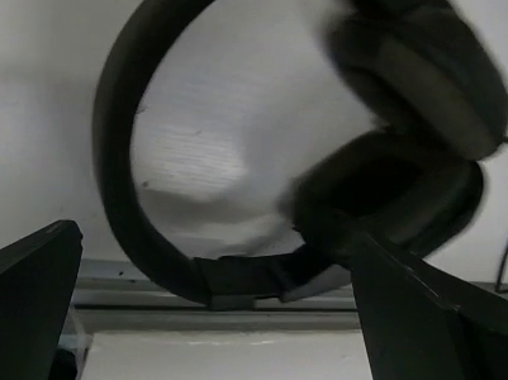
- Along the gripper's pointing direction, how far is the fingertip plane from the headphones at [404, 181]?
1) 0.147 m
2) 0.032 m
3) 0.069 m
4) 0.314 m
- 3
- how much do we shift the wrist sideways to center the fingers on the padded headband at [227, 283]
(in m)
- 0.004 m to the right.
- For this image, determine the depth of the padded headband at [227, 283].
1) 0.444 m
2) 0.836 m
3) 1.575 m
4) 0.236 m
- 4
- Does aligning the hand with the headphones at [404, 181] involve moving right?
1) No
2) Yes
- 2
